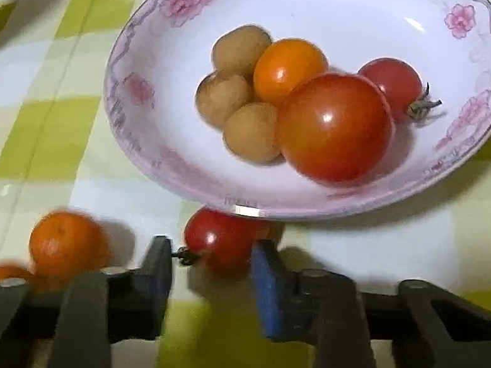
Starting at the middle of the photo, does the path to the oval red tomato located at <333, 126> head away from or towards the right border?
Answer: towards
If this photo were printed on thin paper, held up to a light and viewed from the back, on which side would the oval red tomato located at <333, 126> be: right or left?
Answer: left
